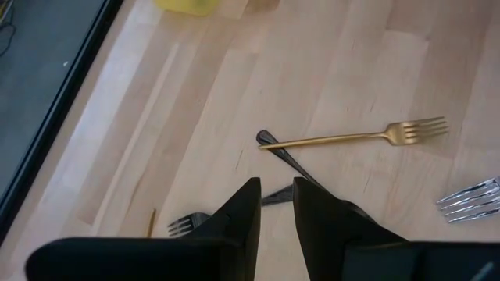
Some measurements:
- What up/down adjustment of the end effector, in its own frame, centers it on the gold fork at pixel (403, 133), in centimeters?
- Down 2.2 cm.
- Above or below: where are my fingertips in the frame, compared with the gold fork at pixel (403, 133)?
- Below.
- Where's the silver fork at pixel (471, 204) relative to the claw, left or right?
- Right.
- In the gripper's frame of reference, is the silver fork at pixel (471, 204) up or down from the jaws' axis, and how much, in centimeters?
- Down 6.8 cm.
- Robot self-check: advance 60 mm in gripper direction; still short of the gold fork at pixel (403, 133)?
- Yes.
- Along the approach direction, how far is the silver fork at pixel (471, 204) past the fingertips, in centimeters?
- Around 8.9 cm.
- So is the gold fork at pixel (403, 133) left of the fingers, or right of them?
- Right.
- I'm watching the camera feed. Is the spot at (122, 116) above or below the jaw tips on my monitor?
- Above.
